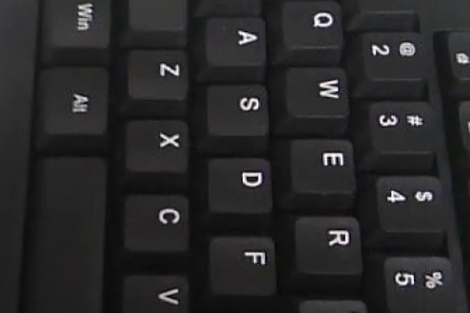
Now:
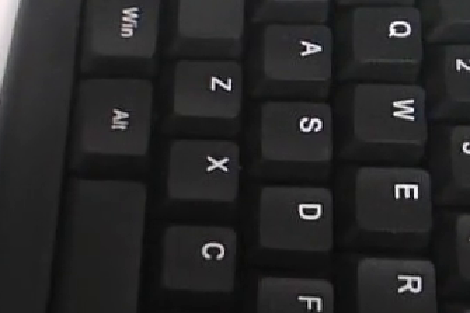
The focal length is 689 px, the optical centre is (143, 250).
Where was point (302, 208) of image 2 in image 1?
[245, 176]
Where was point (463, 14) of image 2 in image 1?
[377, 6]
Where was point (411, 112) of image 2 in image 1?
[336, 91]
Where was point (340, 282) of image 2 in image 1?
[279, 239]
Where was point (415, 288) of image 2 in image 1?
[344, 241]
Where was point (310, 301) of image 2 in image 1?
[255, 255]
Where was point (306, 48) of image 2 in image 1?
[243, 37]
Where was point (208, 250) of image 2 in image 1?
[164, 216]
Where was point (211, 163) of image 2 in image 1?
[163, 140]
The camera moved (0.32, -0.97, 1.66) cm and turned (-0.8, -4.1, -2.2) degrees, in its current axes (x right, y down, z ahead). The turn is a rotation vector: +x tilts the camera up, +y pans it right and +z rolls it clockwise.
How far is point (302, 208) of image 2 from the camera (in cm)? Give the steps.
In image 1: (245, 176)
Lens distortion: small
With the camera's turn undone = (245, 176) rotated by (0.8, 4.1, 2.2) degrees = (299, 170)
Disparity in y = 170 - 208 = -38 px
Pixels from centre = 170 - 250 = -80 px
Depth = (focal length · move down - pixels from centre · move ahead) / disparity = (689 · (-0.97) - (-80) · 1.66) / (-38) = (-668.33 - (-132.8)) / (-38) = -535.53 / (-38) = 14.1 cm
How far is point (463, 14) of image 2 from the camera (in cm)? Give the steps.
In image 1: (377, 6)
Lens distortion: small
With the camera's turn undone = (377, 6) rotated by (0.8, 4.1, 2.2) degrees = (445, -1)
Disparity in x = 445 - 463 = -18 px
Pixels from centre = 445 - 143 = 302 px
Depth = (focal length · move right - pixels from centre · move ahead) / disparity = (689 · 0.32 - 302 · 1.66) / (-18) = (220.48 - 501.32) / (-18) = -280.84 / (-18) = 15.6 cm
